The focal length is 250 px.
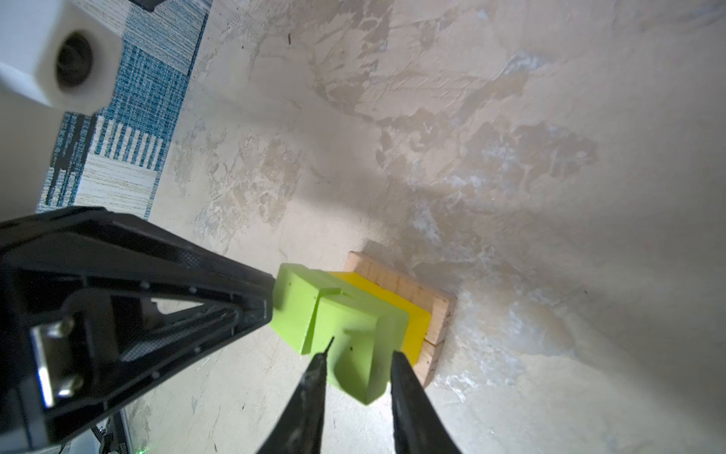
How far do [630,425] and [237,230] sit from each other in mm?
333

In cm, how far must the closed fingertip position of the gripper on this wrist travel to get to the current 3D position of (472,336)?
7.9

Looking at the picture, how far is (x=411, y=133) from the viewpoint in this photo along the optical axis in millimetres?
183

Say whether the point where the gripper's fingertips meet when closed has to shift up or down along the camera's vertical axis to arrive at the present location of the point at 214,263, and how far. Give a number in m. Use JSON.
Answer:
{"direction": "up", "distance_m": 0.033}

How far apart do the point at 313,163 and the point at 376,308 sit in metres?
0.17

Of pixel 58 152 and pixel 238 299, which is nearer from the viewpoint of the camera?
pixel 238 299

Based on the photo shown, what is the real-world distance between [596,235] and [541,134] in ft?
0.18

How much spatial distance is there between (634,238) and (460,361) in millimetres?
96

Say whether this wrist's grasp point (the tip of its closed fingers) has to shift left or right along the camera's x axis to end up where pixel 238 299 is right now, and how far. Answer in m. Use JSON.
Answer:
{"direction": "left", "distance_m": 0.053}

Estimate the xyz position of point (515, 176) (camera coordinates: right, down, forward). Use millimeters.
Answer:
(86, -24, 140)

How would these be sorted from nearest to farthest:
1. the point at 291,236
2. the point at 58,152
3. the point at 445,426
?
the point at 445,426
the point at 291,236
the point at 58,152

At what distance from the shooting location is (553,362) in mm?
120

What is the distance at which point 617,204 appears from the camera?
115mm

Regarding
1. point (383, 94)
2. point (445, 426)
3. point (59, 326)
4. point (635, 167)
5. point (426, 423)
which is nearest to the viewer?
point (426, 423)

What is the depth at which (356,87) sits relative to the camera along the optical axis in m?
0.22

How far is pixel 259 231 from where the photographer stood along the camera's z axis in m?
0.28

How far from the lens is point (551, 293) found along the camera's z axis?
124 mm

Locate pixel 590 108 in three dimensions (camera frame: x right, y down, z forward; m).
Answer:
(0.114, -0.053, 0.126)

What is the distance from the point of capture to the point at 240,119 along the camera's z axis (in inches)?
13.58

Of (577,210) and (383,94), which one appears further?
(383,94)

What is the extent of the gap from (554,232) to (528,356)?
2.32 inches

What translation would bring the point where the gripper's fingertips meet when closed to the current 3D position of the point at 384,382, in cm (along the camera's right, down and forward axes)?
(1.1, 0.8, 0.7)

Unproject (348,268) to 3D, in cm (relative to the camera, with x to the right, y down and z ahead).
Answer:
(-0.7, 2.9, 18.0)

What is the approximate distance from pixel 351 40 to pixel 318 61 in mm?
42

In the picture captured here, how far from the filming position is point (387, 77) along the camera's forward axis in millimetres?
205

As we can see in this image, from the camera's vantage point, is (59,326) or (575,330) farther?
(575,330)

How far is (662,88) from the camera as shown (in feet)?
0.37
